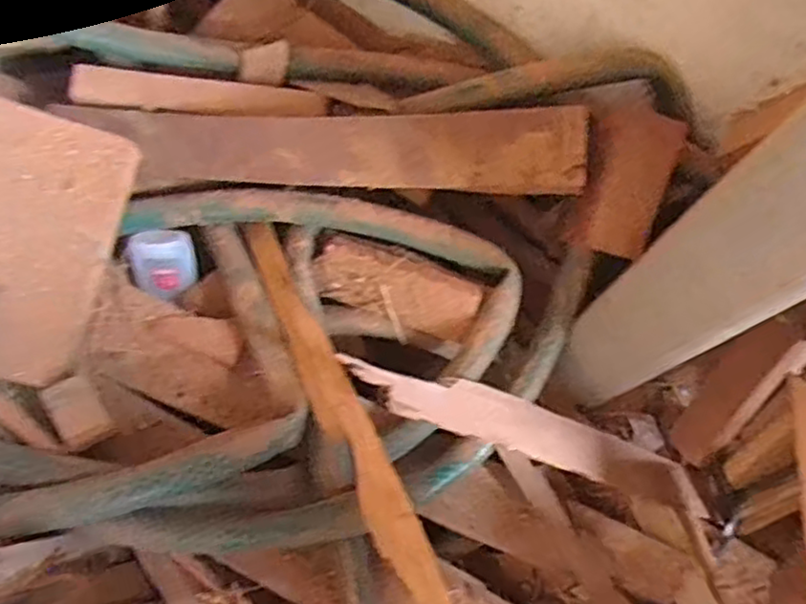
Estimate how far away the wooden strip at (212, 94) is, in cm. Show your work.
Edge pixels: (69, 83), (327, 105)
Real size ≈ 15.1 cm
Size in the image = √((327 − 69)² + (105 − 83)²) = 259 px
Focal length ≈ 690 px
Distance from the camera = focal length × real size / size in the image = 690 × 15.1 / 259 = 40.2 cm
